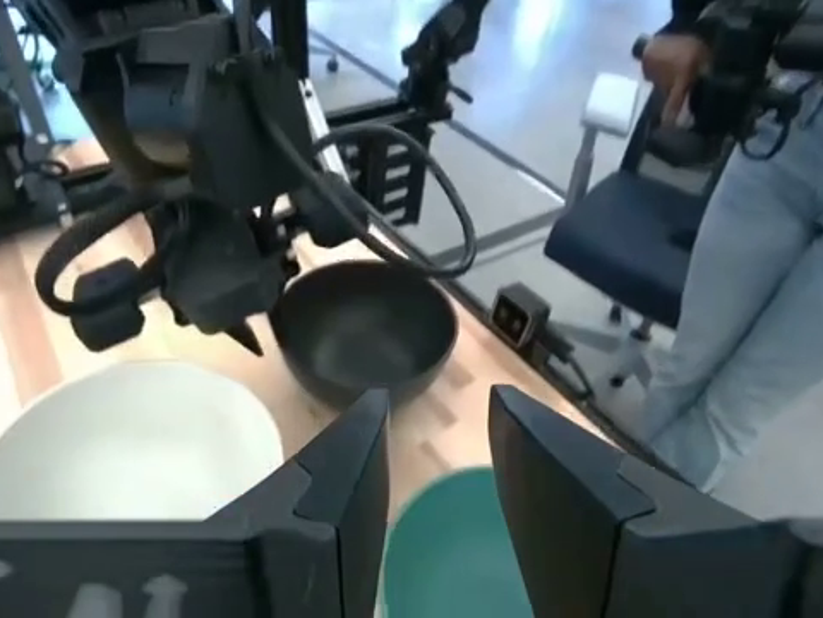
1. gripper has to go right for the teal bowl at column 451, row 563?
yes
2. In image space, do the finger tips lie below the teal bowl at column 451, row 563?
No.
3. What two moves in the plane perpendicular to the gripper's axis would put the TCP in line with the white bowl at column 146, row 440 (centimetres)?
You'd move 16.1 centimetres left and 13.7 centimetres down.
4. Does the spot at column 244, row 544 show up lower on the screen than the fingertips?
Yes.
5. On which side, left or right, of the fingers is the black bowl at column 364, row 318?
Left, that's it.
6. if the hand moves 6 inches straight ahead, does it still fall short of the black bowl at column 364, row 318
yes
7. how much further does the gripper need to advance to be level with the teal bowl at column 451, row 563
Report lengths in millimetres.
Looks like 195 millimetres.
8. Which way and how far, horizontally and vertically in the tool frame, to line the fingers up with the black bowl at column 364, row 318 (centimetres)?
It's 3.2 centimetres left and 12.4 centimetres down.
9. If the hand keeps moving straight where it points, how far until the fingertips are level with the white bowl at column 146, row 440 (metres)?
About 0.202 metres along the axis.
